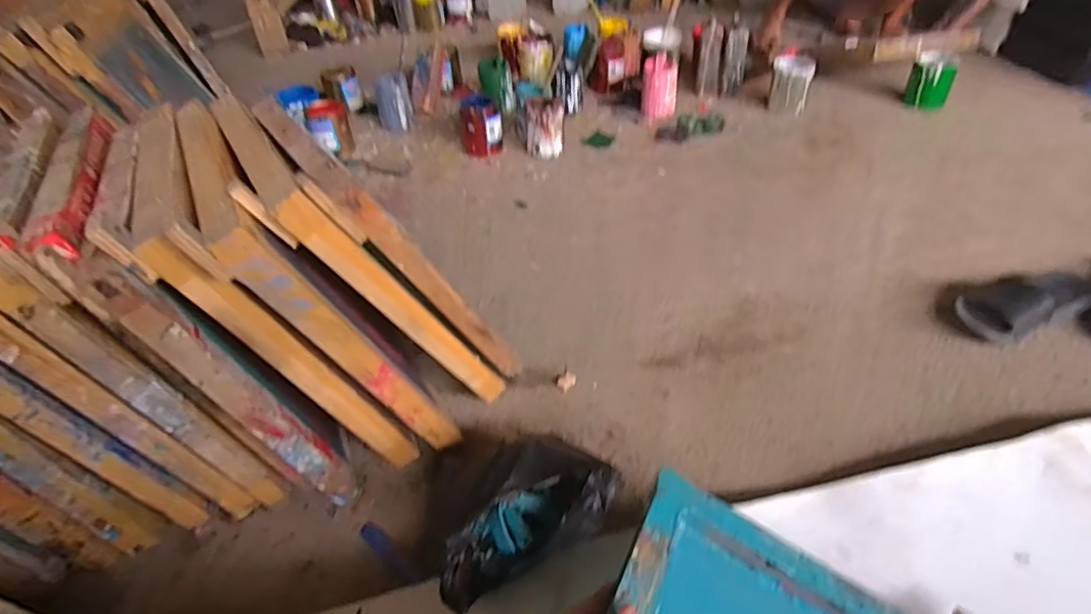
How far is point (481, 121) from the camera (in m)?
1.490
